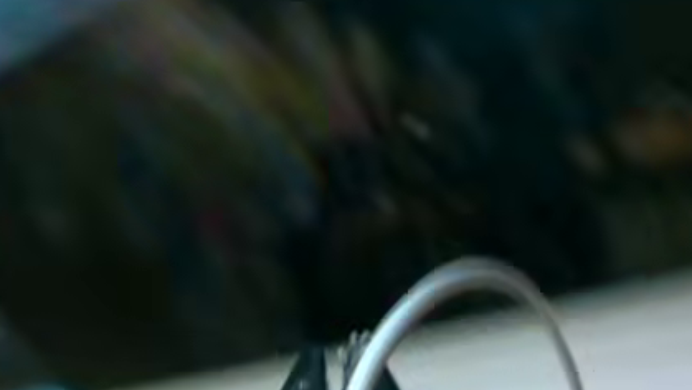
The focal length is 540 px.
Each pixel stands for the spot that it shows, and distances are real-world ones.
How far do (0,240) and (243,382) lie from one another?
1.513ft

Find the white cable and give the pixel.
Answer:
(461,280)

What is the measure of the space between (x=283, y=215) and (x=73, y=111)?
33.5 centimetres

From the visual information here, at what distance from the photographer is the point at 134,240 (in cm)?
71.6

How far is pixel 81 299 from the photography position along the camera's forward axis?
2.462 ft

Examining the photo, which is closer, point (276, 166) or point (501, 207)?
point (501, 207)

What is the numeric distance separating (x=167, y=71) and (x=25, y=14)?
0.226 metres

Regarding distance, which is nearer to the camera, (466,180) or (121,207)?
(466,180)

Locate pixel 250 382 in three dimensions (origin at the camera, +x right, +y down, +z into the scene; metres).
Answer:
(-0.108, 0.211, 0.599)

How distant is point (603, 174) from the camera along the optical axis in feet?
1.816

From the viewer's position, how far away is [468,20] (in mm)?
573

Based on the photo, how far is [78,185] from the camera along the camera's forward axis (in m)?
0.731

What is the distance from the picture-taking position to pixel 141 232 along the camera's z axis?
28.07 inches

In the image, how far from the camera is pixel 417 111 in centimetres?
60.0

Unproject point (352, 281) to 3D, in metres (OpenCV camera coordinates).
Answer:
(0.007, 0.103, 0.641)

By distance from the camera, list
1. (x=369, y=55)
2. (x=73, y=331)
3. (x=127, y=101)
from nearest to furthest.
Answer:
(x=369, y=55) < (x=127, y=101) < (x=73, y=331)

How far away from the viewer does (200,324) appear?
2.305ft

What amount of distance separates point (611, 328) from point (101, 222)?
0.628m
